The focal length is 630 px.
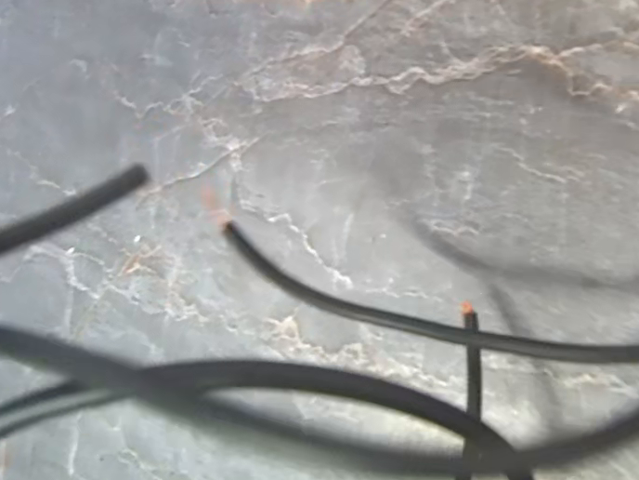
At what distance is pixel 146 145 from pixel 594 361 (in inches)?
6.44

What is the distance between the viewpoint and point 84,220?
25.3 cm

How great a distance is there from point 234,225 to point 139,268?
0.043 m

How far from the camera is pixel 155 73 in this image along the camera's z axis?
233 mm

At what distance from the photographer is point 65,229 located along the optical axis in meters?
0.259

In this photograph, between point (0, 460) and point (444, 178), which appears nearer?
point (444, 178)

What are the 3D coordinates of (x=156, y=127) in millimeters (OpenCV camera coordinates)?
(-48, -35, 231)

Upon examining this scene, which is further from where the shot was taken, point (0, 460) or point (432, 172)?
point (0, 460)

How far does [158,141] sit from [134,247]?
0.033 meters

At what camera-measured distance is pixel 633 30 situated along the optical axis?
12.2 centimetres

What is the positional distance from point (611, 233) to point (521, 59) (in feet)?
0.150

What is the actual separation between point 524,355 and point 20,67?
23.2cm

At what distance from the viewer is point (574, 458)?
126mm

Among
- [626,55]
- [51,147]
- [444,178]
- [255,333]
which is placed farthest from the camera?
[51,147]

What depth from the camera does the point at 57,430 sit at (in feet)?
0.830

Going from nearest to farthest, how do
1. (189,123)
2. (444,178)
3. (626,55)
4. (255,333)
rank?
1. (626,55)
2. (444,178)
3. (255,333)
4. (189,123)

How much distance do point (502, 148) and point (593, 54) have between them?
0.030 m

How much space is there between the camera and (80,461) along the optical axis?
24.4 cm

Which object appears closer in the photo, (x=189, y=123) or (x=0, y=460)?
(x=189, y=123)

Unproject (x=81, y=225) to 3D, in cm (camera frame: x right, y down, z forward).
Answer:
(-7.5, -0.6, 25.4)

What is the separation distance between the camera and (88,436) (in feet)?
0.794

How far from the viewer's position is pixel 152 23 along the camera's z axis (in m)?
0.236

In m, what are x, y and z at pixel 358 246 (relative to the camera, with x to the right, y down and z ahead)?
(0.012, 0.001, 0.172)
